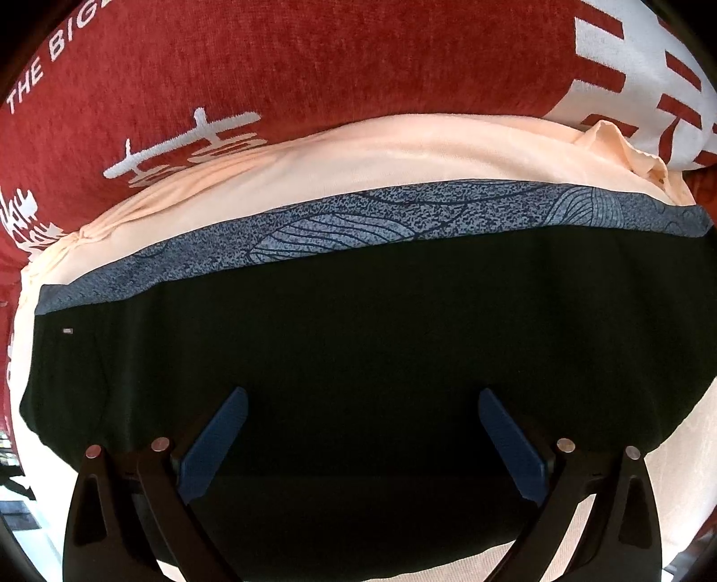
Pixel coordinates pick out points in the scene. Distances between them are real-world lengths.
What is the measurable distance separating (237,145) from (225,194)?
40 millimetres

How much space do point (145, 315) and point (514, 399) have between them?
0.735 feet

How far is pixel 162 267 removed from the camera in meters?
0.151

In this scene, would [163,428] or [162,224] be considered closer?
[163,428]

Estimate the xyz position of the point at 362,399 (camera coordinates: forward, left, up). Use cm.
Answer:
(11.5, -0.1, -4.1)

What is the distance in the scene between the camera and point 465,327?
11.9cm

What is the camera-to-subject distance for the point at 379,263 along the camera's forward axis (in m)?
0.132

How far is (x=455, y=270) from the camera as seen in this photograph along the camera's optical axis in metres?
0.126

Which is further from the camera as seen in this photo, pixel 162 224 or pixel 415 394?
pixel 162 224

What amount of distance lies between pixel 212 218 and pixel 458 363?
0.199m

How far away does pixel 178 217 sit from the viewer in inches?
7.57

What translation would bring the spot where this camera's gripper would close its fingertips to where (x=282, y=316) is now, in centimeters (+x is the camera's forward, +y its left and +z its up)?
(0.1, 3.8, 2.9)

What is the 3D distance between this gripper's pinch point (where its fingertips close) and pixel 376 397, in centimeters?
1.8

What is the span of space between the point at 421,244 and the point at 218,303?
0.114 meters

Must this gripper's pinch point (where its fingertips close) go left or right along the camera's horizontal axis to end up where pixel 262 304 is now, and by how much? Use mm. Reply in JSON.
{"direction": "left", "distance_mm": 50}

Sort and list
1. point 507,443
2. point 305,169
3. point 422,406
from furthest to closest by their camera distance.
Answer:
point 305,169, point 422,406, point 507,443

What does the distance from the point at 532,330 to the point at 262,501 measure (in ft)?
0.510

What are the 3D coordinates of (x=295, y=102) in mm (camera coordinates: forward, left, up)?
(142, 43, 135)

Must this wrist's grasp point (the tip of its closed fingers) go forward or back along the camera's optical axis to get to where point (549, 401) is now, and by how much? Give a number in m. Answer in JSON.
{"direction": "back", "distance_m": 0.029}

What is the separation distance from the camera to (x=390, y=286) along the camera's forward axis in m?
0.129

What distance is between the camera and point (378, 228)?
133 millimetres

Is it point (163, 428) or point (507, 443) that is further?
point (163, 428)

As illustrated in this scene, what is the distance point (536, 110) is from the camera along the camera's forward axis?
0.464ft

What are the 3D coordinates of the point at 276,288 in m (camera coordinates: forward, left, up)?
(0.137, 0.043, 0.009)

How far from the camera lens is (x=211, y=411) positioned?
0.284ft

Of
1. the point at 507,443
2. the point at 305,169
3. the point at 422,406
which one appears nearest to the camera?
the point at 507,443

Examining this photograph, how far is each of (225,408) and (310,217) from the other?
0.331 ft
